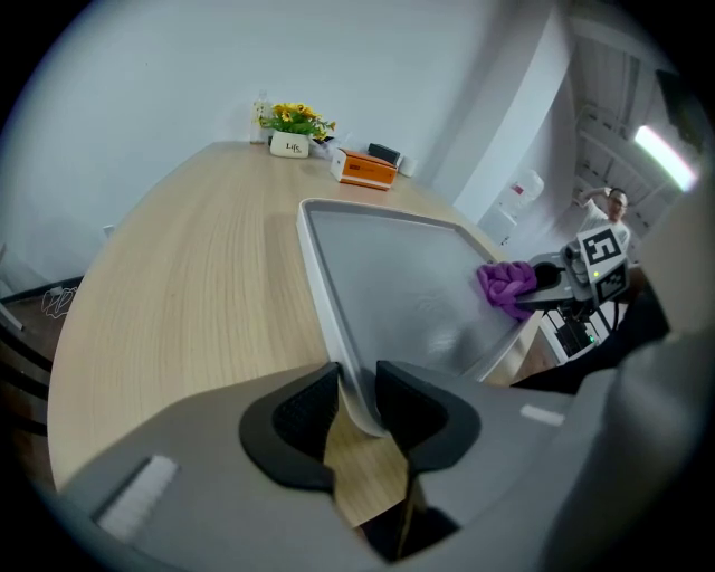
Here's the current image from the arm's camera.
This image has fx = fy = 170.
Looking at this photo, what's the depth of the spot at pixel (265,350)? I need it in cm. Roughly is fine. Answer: The camera is 11 centimeters from the spot at pixel (265,350).
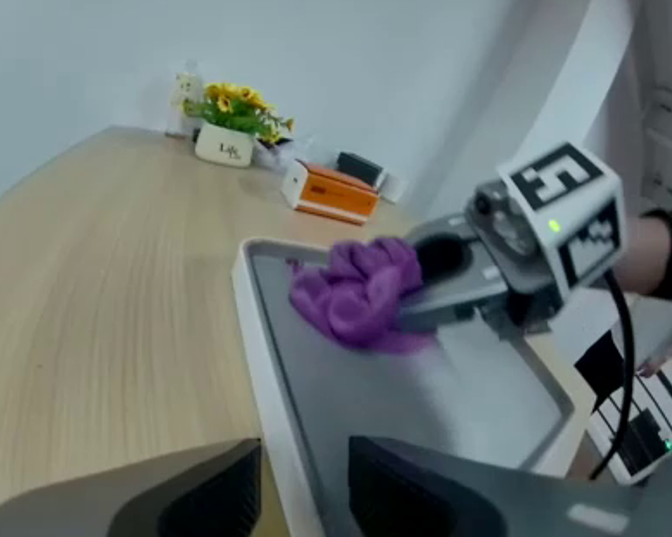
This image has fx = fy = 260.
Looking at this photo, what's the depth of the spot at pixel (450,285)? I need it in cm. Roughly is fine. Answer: The camera is 18 centimeters from the spot at pixel (450,285).
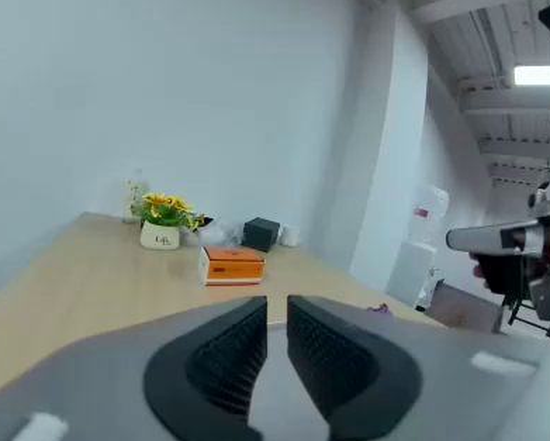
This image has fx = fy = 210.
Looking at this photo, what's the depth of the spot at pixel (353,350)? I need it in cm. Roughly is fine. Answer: The camera is 7 centimeters from the spot at pixel (353,350).
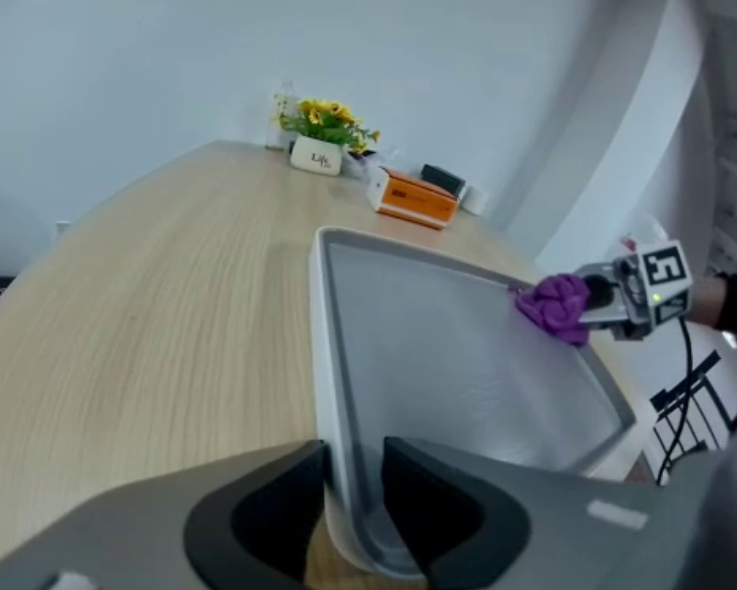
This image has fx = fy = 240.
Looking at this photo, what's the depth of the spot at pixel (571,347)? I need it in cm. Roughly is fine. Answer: The camera is 29 centimeters from the spot at pixel (571,347).
